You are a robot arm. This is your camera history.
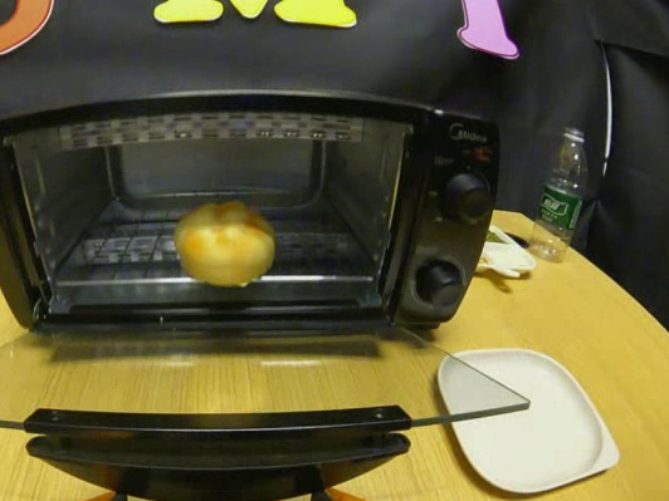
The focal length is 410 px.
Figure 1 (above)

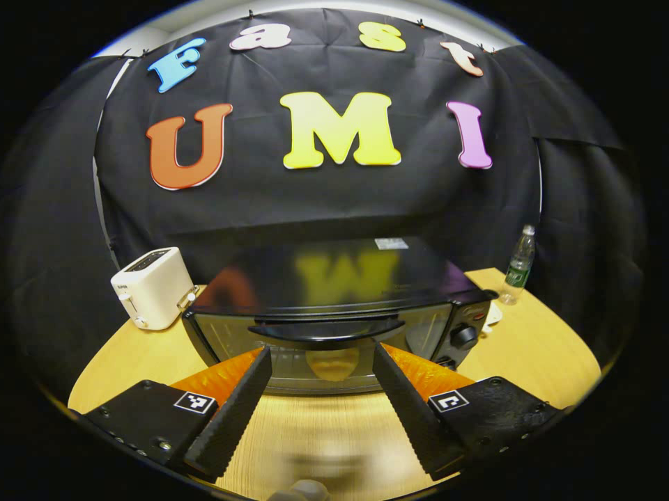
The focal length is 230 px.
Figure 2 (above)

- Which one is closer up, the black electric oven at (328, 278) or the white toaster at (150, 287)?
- the black electric oven
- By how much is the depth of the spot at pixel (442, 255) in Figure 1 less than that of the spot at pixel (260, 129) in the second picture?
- 8.5 inches
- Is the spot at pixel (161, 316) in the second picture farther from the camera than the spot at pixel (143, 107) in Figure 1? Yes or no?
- yes
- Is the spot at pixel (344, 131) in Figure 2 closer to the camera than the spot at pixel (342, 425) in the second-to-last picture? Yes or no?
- no
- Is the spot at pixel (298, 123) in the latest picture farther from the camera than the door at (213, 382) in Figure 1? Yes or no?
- yes
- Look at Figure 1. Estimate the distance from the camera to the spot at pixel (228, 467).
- about 3.6 inches
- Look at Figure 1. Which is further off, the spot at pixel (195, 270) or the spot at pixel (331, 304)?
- the spot at pixel (331, 304)
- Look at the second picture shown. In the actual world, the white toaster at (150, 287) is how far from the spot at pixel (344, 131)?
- about 24.0 inches
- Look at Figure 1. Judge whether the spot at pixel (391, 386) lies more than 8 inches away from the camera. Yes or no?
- yes
